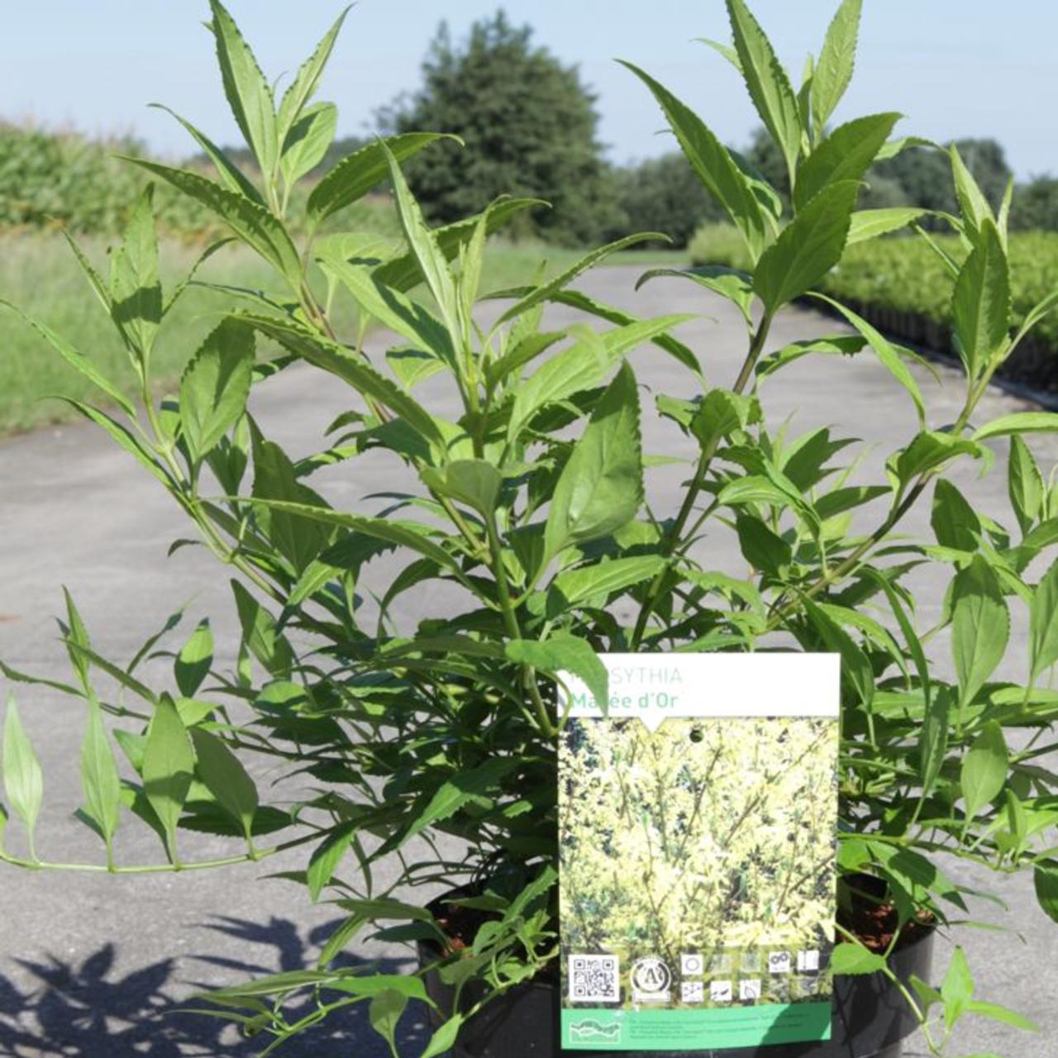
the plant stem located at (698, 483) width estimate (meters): 0.005
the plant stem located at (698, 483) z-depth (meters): 1.023
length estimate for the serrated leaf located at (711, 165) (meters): 0.087
